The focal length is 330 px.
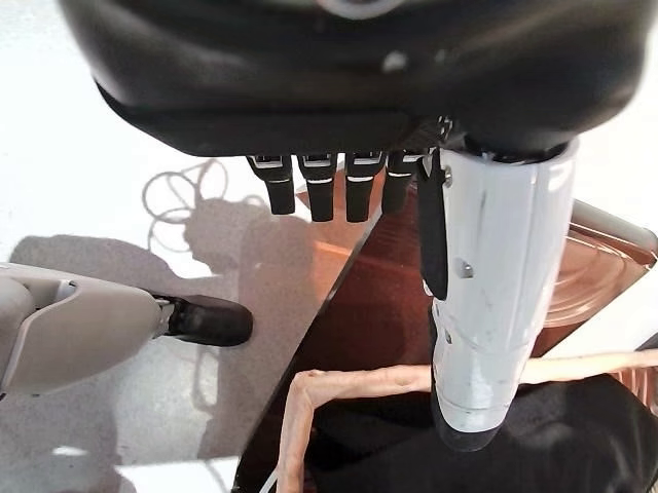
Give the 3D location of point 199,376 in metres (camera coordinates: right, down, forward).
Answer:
(-0.202, 0.198, 0.480)

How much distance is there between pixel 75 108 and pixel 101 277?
0.791ft

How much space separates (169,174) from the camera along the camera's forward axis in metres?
0.49

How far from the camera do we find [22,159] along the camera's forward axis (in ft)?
1.45

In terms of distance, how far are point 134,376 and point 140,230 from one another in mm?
203

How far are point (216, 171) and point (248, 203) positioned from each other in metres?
0.07

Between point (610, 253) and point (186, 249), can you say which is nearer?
point (610, 253)

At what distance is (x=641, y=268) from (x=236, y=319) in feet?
1.47

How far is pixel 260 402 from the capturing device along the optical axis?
1.641 feet

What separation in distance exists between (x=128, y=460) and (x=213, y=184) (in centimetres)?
40.9

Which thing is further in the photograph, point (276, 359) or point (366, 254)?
point (276, 359)

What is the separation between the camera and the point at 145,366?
0.46m

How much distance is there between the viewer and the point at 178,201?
1.616ft

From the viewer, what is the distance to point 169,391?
470mm

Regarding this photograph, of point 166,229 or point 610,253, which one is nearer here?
point 610,253

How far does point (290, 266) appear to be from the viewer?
531 mm

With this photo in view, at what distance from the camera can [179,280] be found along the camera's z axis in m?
0.48

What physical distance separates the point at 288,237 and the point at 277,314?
0.403 feet

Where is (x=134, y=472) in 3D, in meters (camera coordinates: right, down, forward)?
(-0.286, 0.325, 0.459)

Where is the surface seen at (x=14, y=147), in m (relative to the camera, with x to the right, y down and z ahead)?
(-0.433, -0.124, 0.440)

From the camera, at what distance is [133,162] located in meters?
0.48
